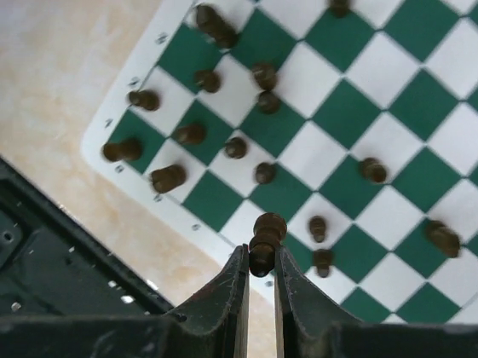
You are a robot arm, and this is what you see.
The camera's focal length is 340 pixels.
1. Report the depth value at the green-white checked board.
22.4 centimetres.
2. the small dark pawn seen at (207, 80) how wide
1.5 centimetres.
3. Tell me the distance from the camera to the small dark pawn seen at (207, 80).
21.6 centimetres.
